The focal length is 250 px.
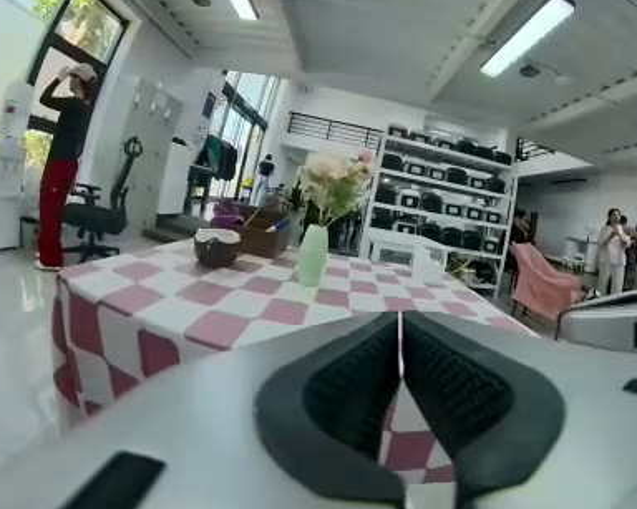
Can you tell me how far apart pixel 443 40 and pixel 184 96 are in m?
3.925

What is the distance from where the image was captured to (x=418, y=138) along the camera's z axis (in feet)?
9.150

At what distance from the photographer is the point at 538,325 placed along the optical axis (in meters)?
2.050

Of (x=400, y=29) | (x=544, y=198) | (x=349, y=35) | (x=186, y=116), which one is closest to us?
(x=400, y=29)

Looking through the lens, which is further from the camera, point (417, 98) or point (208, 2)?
point (417, 98)

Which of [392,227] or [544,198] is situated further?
[544,198]

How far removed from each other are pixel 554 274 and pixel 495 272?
1213 mm

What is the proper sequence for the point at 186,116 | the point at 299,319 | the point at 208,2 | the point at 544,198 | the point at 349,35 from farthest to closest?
the point at 544,198 → the point at 186,116 → the point at 349,35 → the point at 208,2 → the point at 299,319

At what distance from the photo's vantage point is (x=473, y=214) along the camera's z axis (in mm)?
2875

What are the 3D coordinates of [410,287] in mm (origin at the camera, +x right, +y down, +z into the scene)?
(225, 91, 613)

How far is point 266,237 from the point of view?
69.1 centimetres

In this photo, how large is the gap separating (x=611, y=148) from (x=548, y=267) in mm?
3395

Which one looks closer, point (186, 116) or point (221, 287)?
point (221, 287)

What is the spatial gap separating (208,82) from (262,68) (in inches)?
54.73

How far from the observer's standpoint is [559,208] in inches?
155.53

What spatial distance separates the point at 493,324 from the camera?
410mm

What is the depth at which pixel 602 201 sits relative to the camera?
298.2cm

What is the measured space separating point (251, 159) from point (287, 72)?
2.716 metres

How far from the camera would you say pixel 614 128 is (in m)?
1.698

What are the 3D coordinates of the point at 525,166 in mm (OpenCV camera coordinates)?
(4353, -1729, 3902)

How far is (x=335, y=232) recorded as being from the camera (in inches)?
132.11

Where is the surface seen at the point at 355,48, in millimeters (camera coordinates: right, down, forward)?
(311, -2521, 2439)

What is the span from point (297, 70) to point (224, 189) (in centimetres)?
354.0
